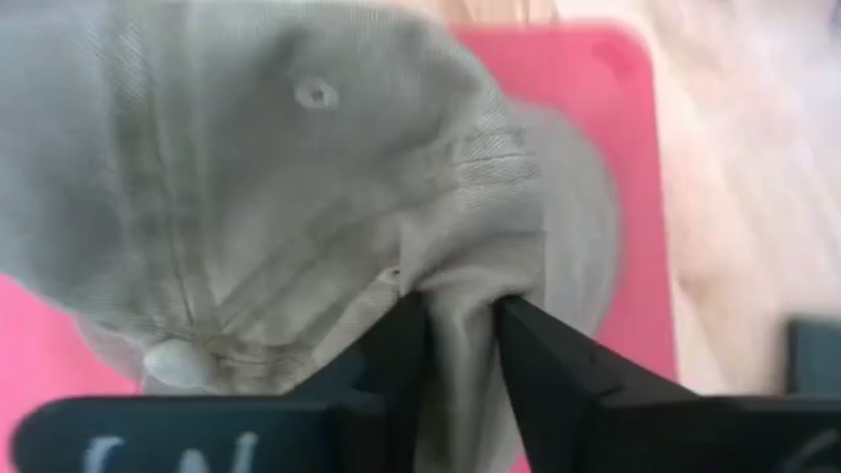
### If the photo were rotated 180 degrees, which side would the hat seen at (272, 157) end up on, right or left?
Right

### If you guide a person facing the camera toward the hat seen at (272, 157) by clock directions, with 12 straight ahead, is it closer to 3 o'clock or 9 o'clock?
3 o'clock

